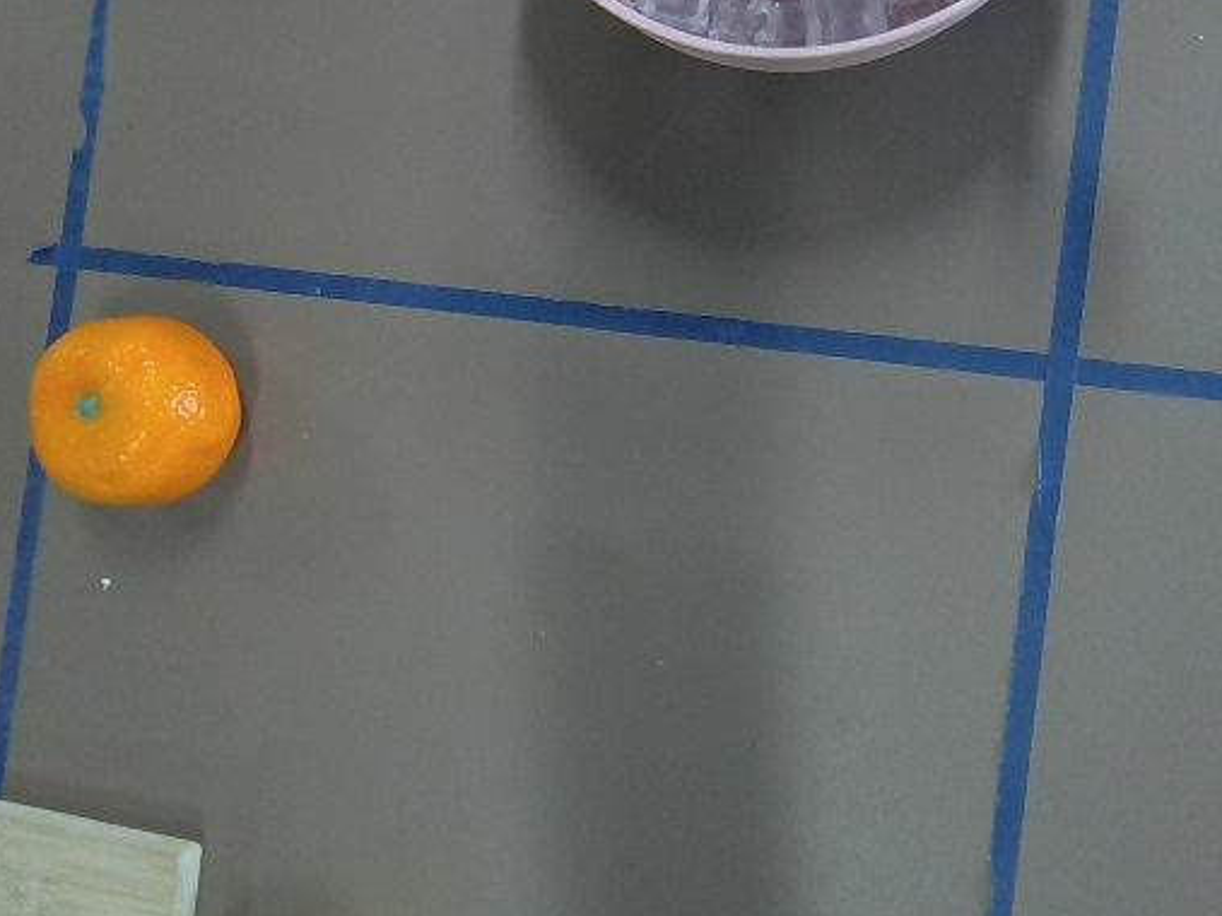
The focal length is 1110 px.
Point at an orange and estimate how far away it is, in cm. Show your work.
Location: (131, 403)
Opposite edges: (134, 316), (134, 505)
Size in pixels = 505 - 316 = 189 px
Real size ≈ 7.1 cm
Depth = focal length × real size / size in pixels = 1110 × 7.1 / 189 = 41.7 cm
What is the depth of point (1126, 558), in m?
0.40
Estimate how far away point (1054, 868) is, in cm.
39.7
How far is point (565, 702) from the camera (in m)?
0.43
